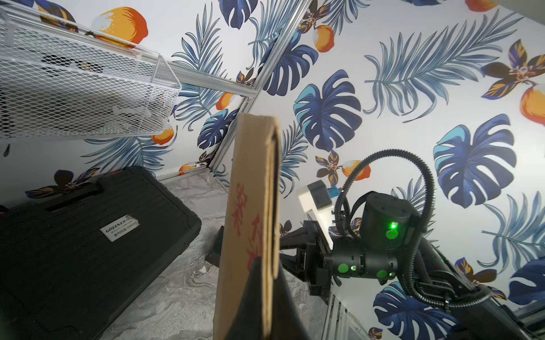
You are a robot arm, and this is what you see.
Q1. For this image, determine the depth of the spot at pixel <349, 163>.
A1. 67.1 centimetres

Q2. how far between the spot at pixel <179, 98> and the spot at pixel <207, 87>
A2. 8.8 centimetres

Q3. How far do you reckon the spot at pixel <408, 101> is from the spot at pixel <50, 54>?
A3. 78.0 centimetres

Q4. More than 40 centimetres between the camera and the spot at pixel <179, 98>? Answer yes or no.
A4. Yes

